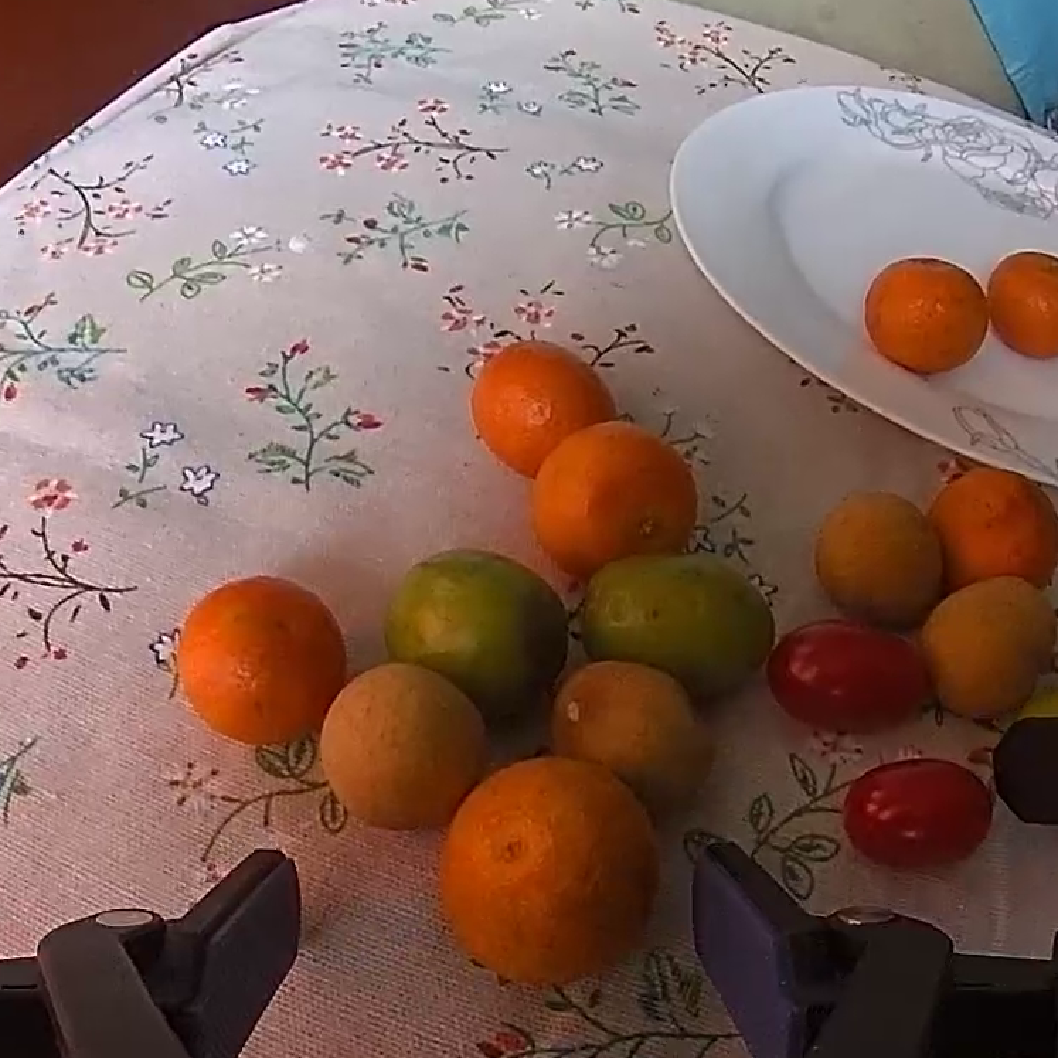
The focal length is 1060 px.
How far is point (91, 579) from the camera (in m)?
0.21
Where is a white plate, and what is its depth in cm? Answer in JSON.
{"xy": [798, 194], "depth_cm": 30.6}
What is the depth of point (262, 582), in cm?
18.2
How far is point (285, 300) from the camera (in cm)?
27.2
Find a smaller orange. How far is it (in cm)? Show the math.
Position in the image: (538, 393)
Edges: (480, 438), (587, 363)
Span in pixels = sqrt((587 - 480)**2 + (438 - 363)**2) = 131 px
Physical span ~ 2.8 cm
Distance = focal length * physical span / span in pixels = 1060 * 2.8 / 131 = 22.7 cm
